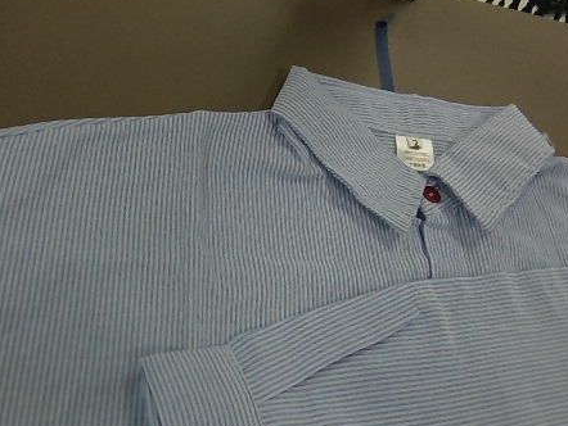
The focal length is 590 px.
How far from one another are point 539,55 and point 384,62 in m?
0.150

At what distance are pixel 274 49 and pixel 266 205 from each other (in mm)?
122

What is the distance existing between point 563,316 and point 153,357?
243 millimetres

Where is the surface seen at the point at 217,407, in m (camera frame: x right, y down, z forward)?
(-0.030, 0.087, 0.264)

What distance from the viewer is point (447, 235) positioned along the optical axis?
0.361 m

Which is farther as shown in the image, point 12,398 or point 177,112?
point 177,112

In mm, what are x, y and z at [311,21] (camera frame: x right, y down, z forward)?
(19, -134, 416)

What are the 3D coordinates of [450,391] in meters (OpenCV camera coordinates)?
(0.085, 0.092, 0.309)

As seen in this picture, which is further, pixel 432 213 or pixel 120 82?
pixel 432 213

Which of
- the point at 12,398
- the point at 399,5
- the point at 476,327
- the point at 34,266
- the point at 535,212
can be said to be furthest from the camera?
the point at 399,5

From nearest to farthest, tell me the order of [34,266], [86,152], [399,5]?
[34,266] → [86,152] → [399,5]

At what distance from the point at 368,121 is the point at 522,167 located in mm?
101

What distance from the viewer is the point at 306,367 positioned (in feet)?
0.947

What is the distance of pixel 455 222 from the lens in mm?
366

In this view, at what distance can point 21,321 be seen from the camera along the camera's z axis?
9.96 inches

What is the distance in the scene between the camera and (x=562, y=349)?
0.348 metres

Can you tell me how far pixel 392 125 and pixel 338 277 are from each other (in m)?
0.123

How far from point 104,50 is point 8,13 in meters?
0.058

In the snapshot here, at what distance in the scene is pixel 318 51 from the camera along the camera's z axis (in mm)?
404

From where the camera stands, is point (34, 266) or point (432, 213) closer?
point (34, 266)

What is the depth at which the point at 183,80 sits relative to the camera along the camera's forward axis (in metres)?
0.352

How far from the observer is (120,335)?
0.869 feet

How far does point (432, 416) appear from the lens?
0.299 meters
